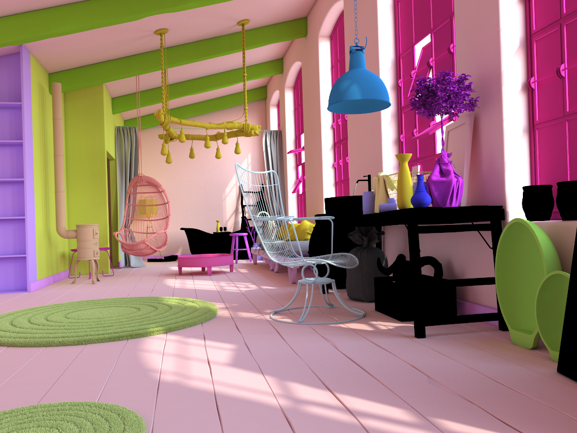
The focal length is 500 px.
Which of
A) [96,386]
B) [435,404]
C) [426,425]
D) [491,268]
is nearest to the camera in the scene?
[426,425]

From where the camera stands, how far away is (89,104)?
8405 millimetres

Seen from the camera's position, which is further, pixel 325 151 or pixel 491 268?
pixel 325 151

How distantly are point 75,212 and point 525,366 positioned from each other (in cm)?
759

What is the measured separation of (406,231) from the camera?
15.7 ft

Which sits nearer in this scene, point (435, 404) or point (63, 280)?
point (435, 404)

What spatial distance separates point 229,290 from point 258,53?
5.39 metres

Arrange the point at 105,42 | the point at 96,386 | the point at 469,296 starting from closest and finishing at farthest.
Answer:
the point at 96,386 → the point at 469,296 → the point at 105,42

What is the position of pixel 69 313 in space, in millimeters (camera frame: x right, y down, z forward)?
(-1849, 768, 4221)

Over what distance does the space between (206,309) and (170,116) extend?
147 inches

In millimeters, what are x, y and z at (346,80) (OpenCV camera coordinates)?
(465, -1132, 3988)

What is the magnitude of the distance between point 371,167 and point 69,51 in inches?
175

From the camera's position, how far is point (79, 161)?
8.36 m

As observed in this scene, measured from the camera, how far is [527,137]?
335cm

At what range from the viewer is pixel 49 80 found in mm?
7376

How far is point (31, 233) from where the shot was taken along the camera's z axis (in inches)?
248

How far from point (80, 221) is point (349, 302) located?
556 centimetres

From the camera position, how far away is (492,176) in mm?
3430

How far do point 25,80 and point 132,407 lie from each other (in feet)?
18.2

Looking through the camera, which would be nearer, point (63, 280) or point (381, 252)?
point (381, 252)

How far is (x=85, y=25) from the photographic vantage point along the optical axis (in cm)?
560

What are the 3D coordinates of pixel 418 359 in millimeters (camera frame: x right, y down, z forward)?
(688, 723, 2637)

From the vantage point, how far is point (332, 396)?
6.97 ft
